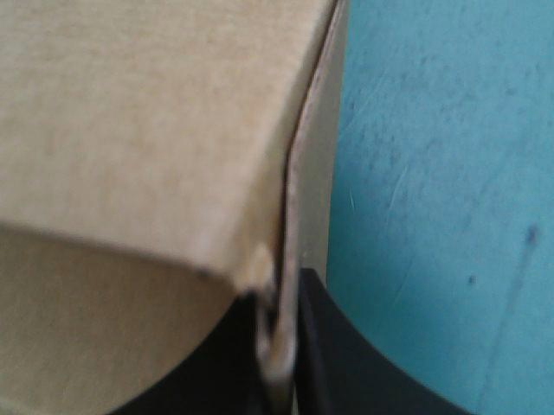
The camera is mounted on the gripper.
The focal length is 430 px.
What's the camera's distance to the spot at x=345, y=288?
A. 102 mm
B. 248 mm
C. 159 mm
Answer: B
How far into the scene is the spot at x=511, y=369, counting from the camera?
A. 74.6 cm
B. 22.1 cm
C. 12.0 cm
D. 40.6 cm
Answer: B
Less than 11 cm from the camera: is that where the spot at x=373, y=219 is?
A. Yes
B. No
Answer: B
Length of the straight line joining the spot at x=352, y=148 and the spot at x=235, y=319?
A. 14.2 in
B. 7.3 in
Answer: B
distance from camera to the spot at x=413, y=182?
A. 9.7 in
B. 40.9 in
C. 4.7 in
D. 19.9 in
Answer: A
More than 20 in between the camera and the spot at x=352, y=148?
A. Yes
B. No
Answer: B
